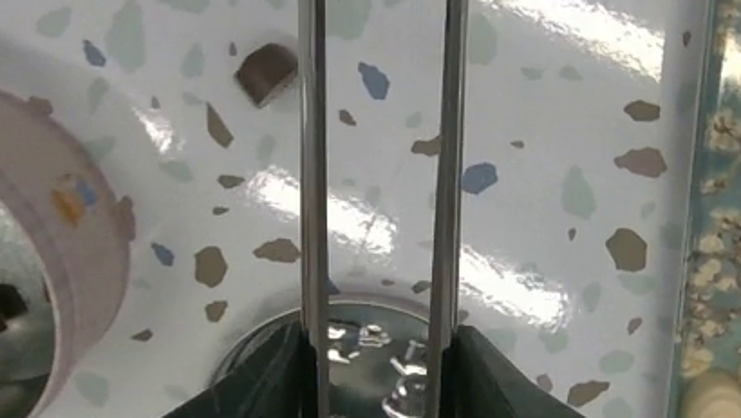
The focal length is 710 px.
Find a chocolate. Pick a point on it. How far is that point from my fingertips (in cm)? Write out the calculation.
Where the fingertips would meet: pixel (378, 341), depth ≈ 14.9 cm
Chocolate: pixel (268, 67), depth ≈ 26.7 cm
Forward = object depth − fingertip depth = 26.7 − 14.9 = 11.8 cm
Right of the fingertips ≈ -4.2 cm
Down from the fingertips ≈ -8.8 cm
Total distance = √(forward² + right² + down²) = √(11.8² + (-4.2)² + (-8.8)²) = 15.3 cm
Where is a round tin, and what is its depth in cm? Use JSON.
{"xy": [376, 353], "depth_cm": 31.6}
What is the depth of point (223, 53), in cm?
27.1
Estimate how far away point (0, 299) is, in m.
0.301
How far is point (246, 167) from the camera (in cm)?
28.8
